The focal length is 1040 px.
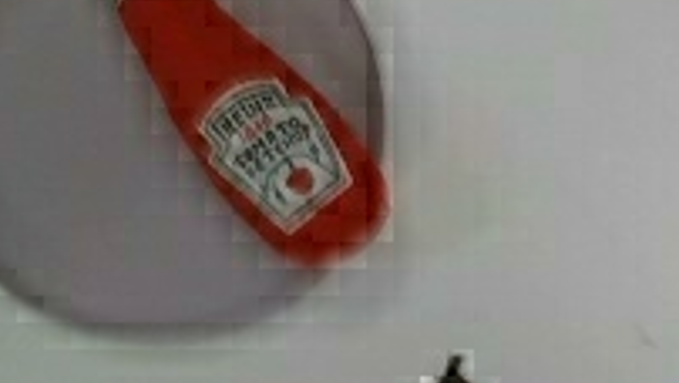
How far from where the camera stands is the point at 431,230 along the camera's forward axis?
0.56 metres

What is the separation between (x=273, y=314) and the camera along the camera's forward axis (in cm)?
56.0

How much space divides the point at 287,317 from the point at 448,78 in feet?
0.51

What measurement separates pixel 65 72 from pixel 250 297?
15.3 centimetres

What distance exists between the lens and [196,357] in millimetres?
563

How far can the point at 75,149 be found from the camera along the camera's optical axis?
22.10 inches

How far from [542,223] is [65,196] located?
25.5cm

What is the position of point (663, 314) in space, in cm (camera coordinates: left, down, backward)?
(-17.7, 6.7, -55.2)

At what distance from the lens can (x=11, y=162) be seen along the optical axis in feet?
1.84

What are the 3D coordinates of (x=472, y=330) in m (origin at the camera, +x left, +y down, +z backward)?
(-0.072, 0.075, -0.554)

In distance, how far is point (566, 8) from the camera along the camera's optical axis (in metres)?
0.56

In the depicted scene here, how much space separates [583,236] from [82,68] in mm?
281

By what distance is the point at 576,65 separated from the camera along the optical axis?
558 mm

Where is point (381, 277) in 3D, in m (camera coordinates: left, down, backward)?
(-0.023, 0.046, -0.557)

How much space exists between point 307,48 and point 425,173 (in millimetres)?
91

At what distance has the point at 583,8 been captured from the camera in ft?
1.84

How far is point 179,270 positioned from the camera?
0.56 m
